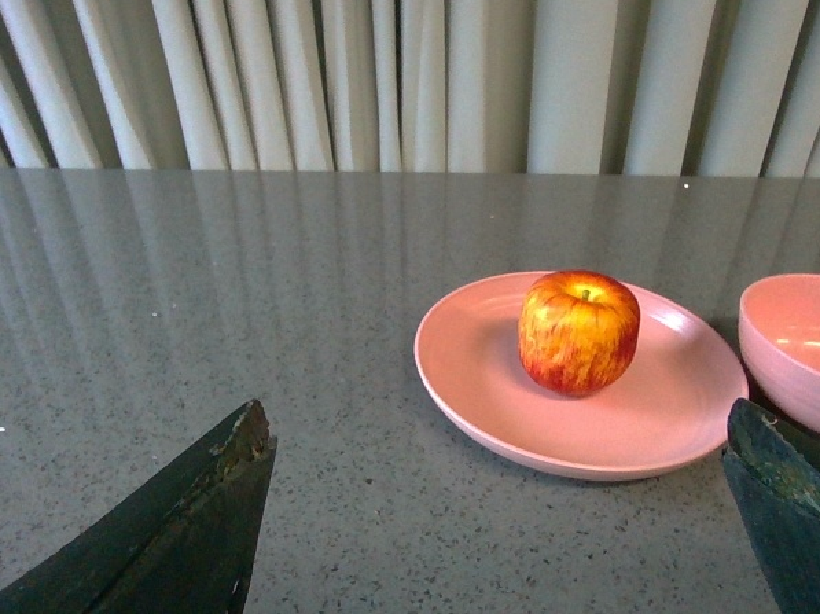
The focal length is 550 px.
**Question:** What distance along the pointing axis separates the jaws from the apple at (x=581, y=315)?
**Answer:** 170 millimeters.

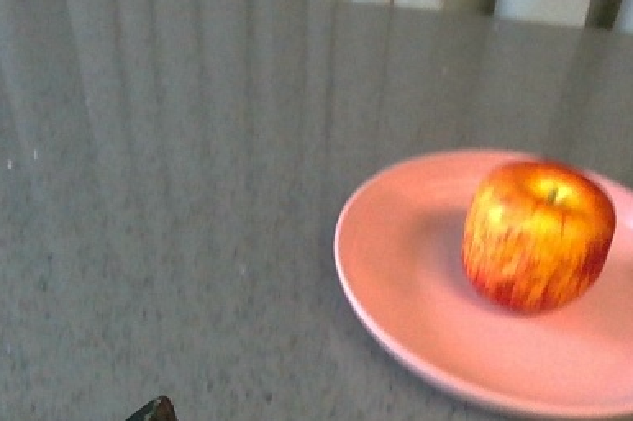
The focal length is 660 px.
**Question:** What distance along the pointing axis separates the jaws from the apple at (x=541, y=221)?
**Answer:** 177 millimeters.

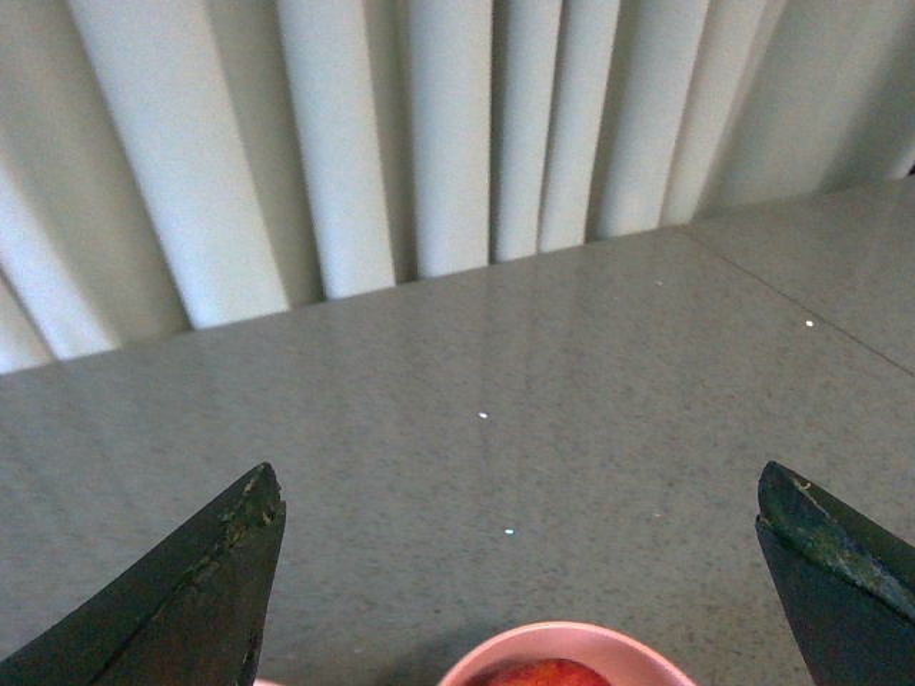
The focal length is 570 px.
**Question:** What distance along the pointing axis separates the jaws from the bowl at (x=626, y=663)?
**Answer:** 68 millimeters.

